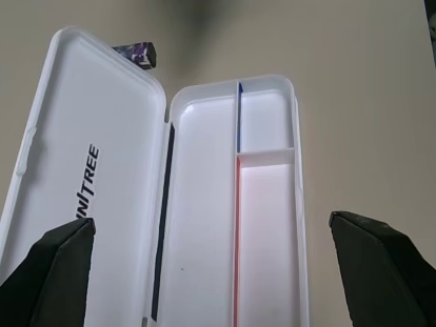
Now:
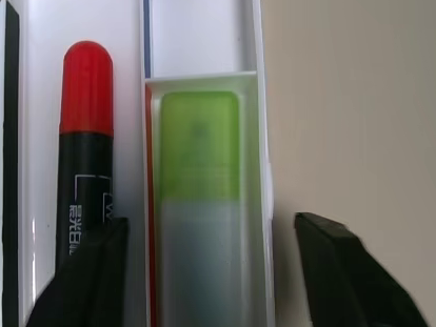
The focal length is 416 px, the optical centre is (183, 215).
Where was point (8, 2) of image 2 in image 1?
[171, 123]
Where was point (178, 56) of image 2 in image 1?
[255, 144]
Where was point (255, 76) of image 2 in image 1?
[294, 149]
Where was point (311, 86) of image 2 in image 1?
[327, 155]
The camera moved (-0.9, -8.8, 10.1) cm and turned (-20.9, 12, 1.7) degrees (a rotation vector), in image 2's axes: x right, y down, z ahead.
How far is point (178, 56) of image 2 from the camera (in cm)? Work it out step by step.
In image 1: (255, 144)
Lens distortion: small
Corrected for the turn = (255, 144) rotated by (20.9, -12, -1.7) degrees = (165, -30)
Parallax in y = -30 - 56 = -86 px
Pixels from centre = -30 - 215 = -245 px
Depth = (focal length * move down - pixels from centre * move ahead) / parallax = (416 * (-8.8) - (-245) * 10.1) / (-86) = (-3660.8 - (-2474.5)) / (-86) = -1186.3 / (-86) = 13.8 cm
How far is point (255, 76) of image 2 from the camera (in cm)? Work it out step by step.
In image 1: (294, 149)
Lens distortion: small
Corrected for the turn = (294, 149) rotated by (20.9, -12, -1.7) degrees = (208, -22)
Parallax in y = -22 - 76 = -98 px
Pixels from centre = -22 - 215 = -237 px
Depth = (focal length * move down - pixels from centre * move ahead) / parallax = (416 * (-8.8) - (-237) * 10.1) / (-98) = (-3660.8 - (-2393.7)) / (-98) = -1267.1 / (-98) = 12.9 cm
